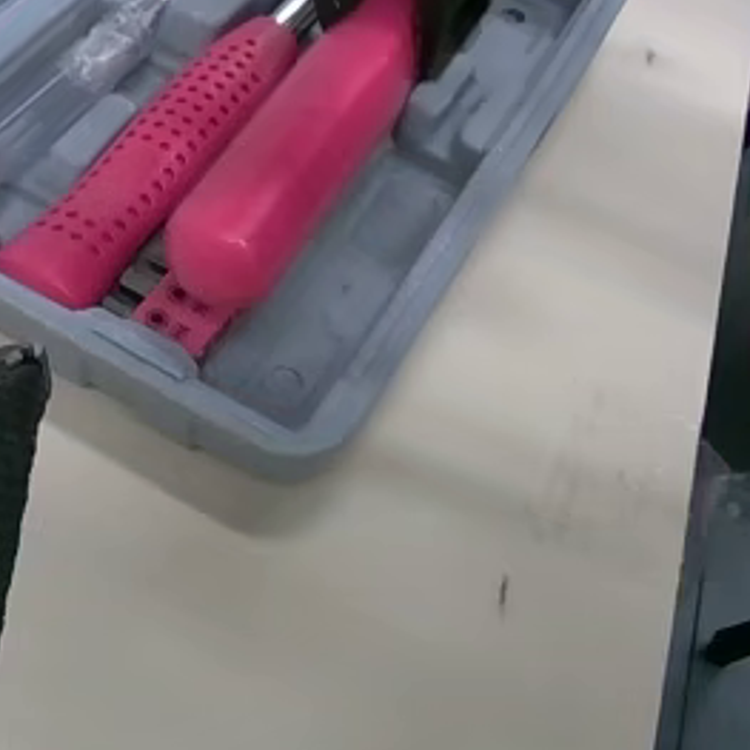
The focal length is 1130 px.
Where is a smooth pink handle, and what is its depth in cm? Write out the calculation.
Pixel: (238, 235)
Endpoints: (265, 104), (357, 172)
Size in the image = sqrt((357 - 265)^2 + (172 - 104)^2) = 114 px
True size ≈ 2.3 cm
Depth = focal length * true size / size in the image = 1130 * 2.3 / 114 = 22.8 cm
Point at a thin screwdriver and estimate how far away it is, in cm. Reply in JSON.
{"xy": [118, 44], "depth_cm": 27.1}
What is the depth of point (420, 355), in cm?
25.2
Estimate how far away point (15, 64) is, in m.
0.259
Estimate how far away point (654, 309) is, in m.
0.272
